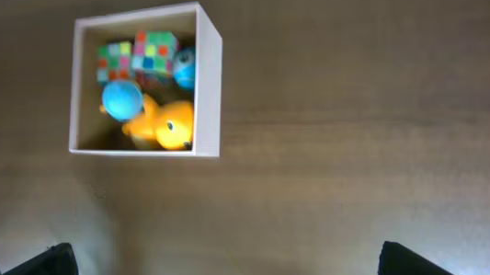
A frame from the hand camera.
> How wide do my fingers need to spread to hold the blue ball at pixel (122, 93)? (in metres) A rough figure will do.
I'd put it at 0.06 m.
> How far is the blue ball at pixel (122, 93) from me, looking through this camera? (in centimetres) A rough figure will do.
Its depth is about 41 cm.
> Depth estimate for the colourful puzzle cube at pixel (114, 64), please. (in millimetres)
Roughly 449 mm from the viewpoint.
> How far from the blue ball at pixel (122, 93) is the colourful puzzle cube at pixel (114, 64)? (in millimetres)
Looks like 71 mm.
